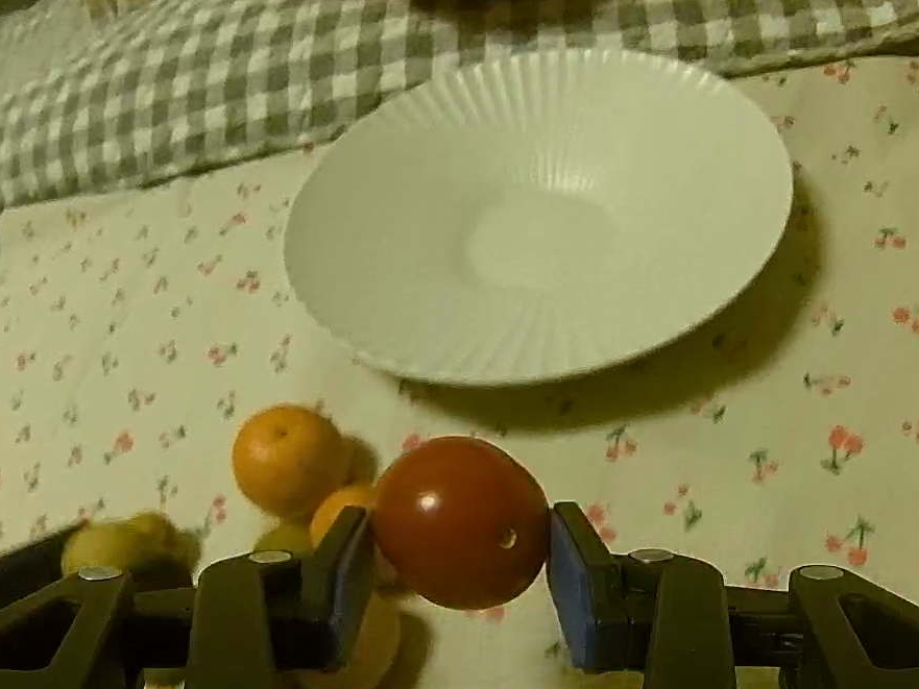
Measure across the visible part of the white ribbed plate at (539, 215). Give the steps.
Actual span ≈ 20.1 cm
Edge pixels: (284, 259), (791, 175)
Apparent span = √((791 - 284)² + (259 - 175)²) = 514 px
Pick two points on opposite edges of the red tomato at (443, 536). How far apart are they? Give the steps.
Actual span ≈ 2.8 cm
Edge pixels: (397, 571), (529, 474)
Apparent span = √((529 - 397)² + (571 - 474)²) = 164 px
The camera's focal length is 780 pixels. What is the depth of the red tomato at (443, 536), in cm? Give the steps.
Distance from the camera = focal length · actual span / apparent span = 780 · 2.8 / 164 = 13.3 cm
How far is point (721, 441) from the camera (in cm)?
24.3
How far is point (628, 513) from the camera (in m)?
0.237
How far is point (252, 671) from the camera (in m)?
0.070
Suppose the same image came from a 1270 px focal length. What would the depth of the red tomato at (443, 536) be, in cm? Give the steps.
Distance from the camera = focal length · actual span / apparent span = 1270 · 2.8 / 164 = 21.7 cm
